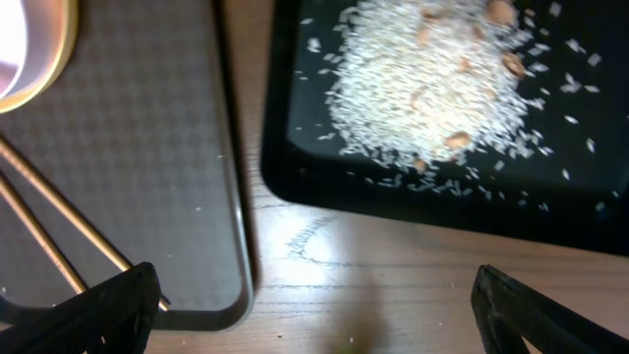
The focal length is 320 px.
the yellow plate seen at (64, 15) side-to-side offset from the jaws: Left 17.1 centimeters.
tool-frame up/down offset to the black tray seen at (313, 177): Down 3.5 centimeters.
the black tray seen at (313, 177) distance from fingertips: 16.2 centimeters.
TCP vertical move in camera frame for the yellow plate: Up.
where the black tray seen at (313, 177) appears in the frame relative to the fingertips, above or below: Above.
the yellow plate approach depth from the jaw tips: 17.0 centimeters.
